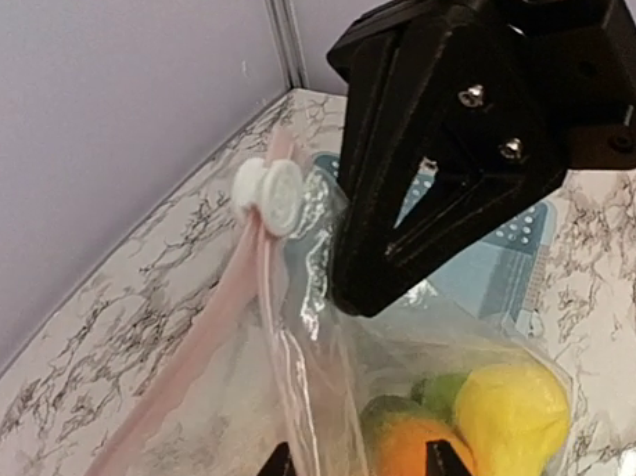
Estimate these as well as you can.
Query: Need depth of the spot at pixel x=160, y=20 from the camera. Give it in centimetres. Answer in JSON.
Result: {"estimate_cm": 61.6}
Query: Compared with the spot at pixel x=340, y=316, is the spot at pixel x=143, y=69 farther from the camera? Answer in JSON.
Result: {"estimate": true}
Query: Tell me the distance from the viewpoint to the spot at pixel x=135, y=8. Give it in centimetres. Answer in JSON.
Result: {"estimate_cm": 57.5}
Query: How far does the camera sit from the spot at pixel x=137, y=115? Give it in centimetres. Answer in JSON.
Result: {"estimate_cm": 64.3}
Query: What's the depth to the spot at pixel x=0, y=147? Give it in centimetres. Answer in JSON.
Result: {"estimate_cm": 48.4}
Query: How far from the camera would you say the spot at pixel x=114, y=79 is? Give it in centimetres. Answer in JSON.
Result: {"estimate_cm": 58.9}
